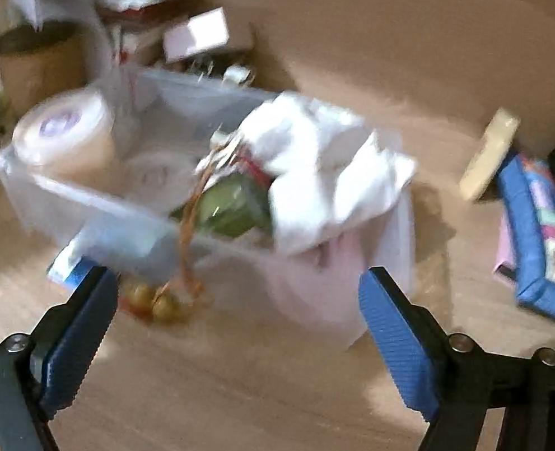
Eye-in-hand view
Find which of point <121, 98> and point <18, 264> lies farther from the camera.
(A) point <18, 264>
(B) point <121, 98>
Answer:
(B)
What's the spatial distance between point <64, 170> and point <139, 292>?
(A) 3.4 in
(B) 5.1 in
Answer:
(A)
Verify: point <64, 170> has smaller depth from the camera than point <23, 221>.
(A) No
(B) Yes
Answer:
(B)
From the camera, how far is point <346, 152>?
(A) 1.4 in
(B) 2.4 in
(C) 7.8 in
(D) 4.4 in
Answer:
(C)
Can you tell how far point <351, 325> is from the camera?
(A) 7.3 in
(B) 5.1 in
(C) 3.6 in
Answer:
(A)
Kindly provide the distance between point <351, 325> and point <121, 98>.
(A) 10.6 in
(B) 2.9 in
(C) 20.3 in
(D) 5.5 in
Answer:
(A)
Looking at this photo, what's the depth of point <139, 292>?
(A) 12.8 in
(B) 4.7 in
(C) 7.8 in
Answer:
(C)
